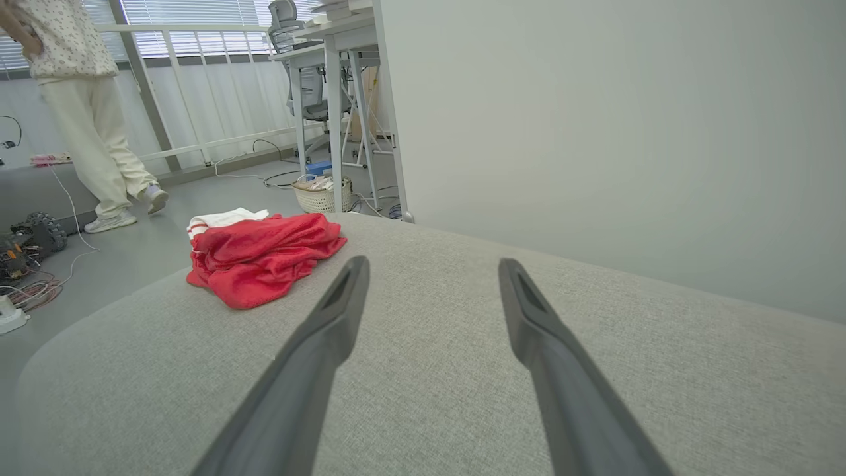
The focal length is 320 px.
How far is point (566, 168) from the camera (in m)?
0.562
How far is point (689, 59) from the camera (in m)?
0.394
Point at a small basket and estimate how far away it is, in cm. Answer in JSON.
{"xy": [315, 200], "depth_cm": 160.4}
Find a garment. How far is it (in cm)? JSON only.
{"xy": [254, 255], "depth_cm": 36.1}
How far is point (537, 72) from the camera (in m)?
0.528
